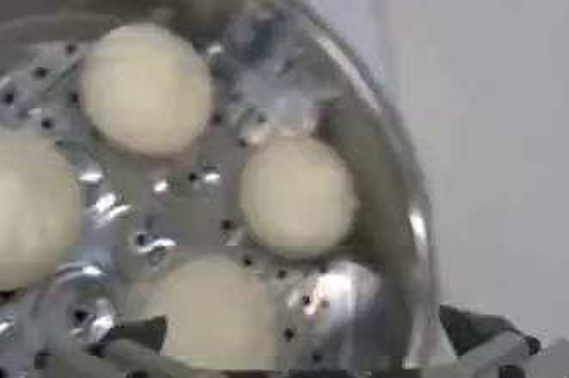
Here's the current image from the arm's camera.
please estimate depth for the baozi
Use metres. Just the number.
0.302
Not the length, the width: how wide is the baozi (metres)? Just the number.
0.072
